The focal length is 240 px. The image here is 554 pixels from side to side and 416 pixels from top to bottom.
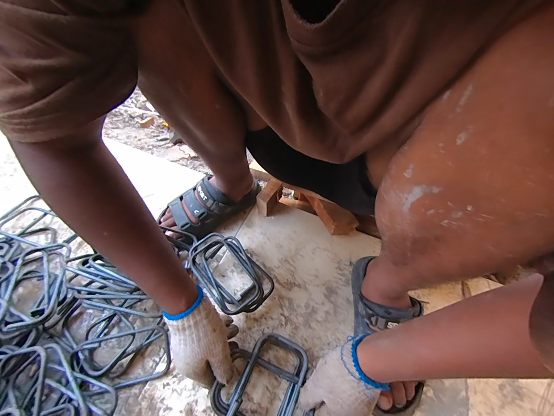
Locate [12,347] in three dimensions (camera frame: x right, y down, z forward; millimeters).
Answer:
(-436, 230, 394)

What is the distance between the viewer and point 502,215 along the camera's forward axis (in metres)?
0.139

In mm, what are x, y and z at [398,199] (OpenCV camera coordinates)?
(100, -7, 197)

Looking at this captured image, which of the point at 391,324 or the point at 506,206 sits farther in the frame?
the point at 391,324

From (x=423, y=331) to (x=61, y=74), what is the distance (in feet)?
1.272

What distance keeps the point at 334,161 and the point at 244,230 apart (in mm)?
353

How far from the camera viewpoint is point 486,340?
201 millimetres

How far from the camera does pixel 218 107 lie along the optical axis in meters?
0.257

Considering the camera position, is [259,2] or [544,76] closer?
[544,76]

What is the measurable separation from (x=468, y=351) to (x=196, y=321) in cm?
28.5

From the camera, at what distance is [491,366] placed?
19.8 cm

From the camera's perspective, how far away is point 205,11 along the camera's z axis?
0.513ft

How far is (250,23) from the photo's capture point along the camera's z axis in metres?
0.164

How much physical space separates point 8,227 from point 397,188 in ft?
2.499

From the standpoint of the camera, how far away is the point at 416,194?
0.179m

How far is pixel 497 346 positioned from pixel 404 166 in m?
0.166

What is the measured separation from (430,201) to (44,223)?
73.3 centimetres

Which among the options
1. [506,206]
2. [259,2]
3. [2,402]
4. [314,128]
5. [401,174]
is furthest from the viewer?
[2,402]

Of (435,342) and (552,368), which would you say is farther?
(435,342)

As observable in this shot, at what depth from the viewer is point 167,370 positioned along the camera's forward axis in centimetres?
39.3

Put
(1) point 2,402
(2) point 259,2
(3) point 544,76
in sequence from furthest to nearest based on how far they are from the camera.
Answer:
(1) point 2,402 → (2) point 259,2 → (3) point 544,76

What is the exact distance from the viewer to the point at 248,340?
43.1cm

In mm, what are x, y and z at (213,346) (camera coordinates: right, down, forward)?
(-83, 181, 312)
